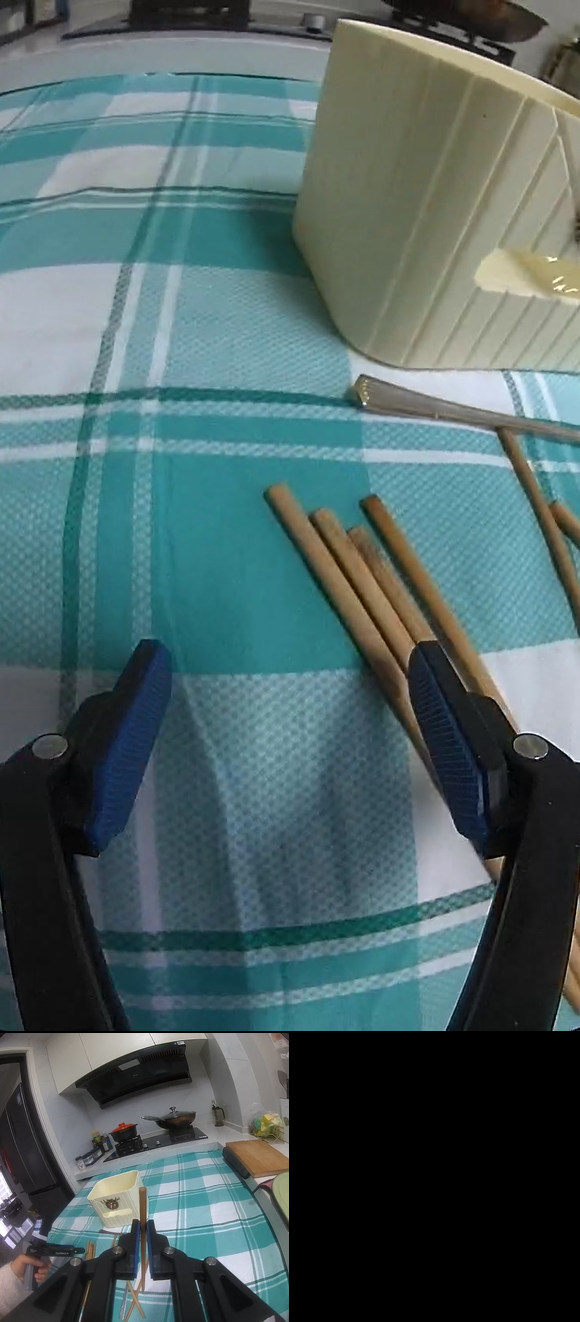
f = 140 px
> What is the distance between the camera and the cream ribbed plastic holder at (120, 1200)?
Approximately 0.359 m
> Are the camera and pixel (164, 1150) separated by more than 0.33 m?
Yes
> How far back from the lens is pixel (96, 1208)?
Approximately 0.380 m
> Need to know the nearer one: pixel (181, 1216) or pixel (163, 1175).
Pixel (181, 1216)
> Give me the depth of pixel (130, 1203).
Approximately 0.362 m
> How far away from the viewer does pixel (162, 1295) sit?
Approximately 0.188 m
